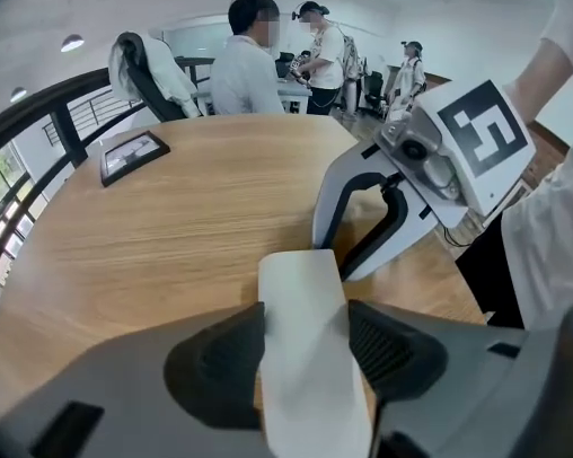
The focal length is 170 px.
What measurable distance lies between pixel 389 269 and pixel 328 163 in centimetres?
22.5

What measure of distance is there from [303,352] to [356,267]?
0.274 feet

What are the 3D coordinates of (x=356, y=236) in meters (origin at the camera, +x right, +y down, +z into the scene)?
(0.089, 0.010, 0.203)

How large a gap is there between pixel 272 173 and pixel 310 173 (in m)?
0.07

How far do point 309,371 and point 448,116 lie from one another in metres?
0.19

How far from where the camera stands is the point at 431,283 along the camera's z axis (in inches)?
6.22

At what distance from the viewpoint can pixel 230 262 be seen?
0.17 metres

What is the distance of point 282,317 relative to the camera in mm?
102

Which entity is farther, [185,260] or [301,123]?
[301,123]

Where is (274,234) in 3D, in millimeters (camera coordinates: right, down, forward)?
(-14, 6, 200)

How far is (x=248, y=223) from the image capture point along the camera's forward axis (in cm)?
20.8

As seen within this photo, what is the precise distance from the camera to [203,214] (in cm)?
21.4

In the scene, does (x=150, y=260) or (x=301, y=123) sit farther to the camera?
(x=301, y=123)

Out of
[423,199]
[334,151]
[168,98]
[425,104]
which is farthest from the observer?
[168,98]

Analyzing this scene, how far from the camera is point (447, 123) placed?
0.241 feet

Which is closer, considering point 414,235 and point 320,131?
point 414,235

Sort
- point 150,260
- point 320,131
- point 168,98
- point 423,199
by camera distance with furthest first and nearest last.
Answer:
point 168,98
point 320,131
point 150,260
point 423,199

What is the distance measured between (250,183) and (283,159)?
0.302 feet

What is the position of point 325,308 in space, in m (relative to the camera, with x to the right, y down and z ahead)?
(0.024, 0.051, 0.101)

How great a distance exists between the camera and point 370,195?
0.25 meters

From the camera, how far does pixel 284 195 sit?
0.24 meters

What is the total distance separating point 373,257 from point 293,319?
8.5 centimetres

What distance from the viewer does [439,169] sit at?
93mm
